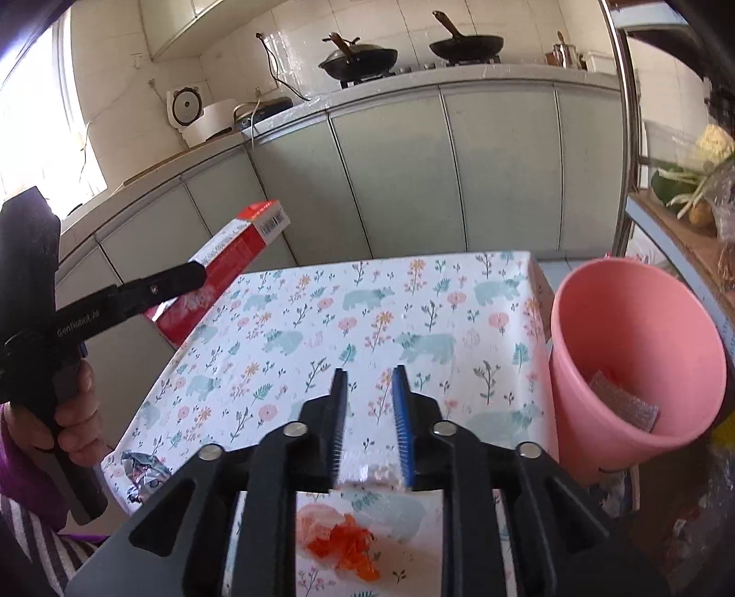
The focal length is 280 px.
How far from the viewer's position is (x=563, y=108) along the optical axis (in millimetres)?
591

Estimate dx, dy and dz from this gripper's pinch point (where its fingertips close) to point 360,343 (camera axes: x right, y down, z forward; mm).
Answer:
(-10, 8, 182)

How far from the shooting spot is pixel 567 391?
181 millimetres

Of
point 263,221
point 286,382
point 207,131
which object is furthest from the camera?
point 207,131

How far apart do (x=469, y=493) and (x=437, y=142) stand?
0.988 meters

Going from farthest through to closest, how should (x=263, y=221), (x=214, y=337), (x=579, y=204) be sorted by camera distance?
(x=579, y=204) > (x=214, y=337) > (x=263, y=221)

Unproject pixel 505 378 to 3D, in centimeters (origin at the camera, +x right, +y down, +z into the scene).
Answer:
(12.3, 6.8, 22.8)

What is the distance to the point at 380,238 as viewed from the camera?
3.737ft

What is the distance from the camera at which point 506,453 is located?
0.210ft

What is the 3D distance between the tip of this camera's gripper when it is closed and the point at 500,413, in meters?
0.143

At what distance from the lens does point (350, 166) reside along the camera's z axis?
95.2 cm

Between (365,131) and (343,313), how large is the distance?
782 mm

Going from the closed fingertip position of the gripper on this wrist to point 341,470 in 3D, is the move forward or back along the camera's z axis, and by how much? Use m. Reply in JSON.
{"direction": "forward", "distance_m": 0.075}

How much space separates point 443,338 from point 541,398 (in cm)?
12.1

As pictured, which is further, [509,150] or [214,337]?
[509,150]

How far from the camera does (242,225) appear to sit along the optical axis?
19.7cm

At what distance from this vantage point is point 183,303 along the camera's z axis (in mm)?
154

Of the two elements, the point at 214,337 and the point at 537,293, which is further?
the point at 214,337

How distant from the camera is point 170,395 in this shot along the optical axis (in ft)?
1.050

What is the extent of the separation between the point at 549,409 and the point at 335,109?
1017 mm

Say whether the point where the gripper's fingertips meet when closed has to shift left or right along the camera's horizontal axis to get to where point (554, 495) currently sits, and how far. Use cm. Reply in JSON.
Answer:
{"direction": "right", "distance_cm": 4.4}

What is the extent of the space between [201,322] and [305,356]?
25.1cm

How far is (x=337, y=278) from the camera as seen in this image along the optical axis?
41.2 cm

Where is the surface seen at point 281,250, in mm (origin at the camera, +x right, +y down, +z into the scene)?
(-390, -239, 1217)

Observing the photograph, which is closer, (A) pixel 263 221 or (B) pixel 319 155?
(A) pixel 263 221

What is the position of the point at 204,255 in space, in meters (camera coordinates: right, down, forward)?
(-0.120, -0.035, 0.179)

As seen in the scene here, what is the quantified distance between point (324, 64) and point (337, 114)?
0.343 meters
